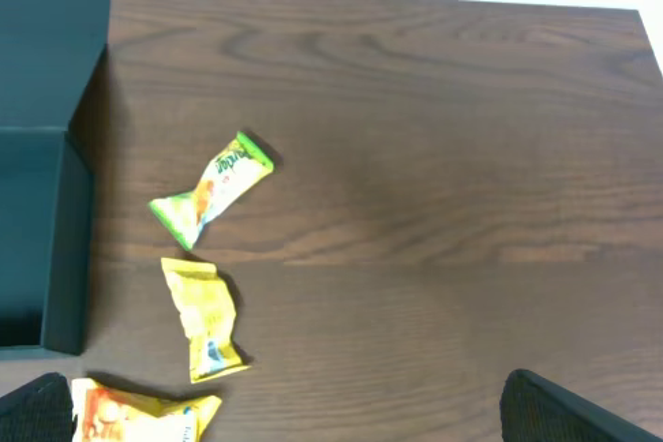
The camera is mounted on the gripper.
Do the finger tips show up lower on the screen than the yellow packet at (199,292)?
Yes.
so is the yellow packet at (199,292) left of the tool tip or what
Yes.
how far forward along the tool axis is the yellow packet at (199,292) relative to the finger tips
26.0 cm.
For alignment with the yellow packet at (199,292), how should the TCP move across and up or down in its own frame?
7.1 cm to the left / 12.8 cm down.
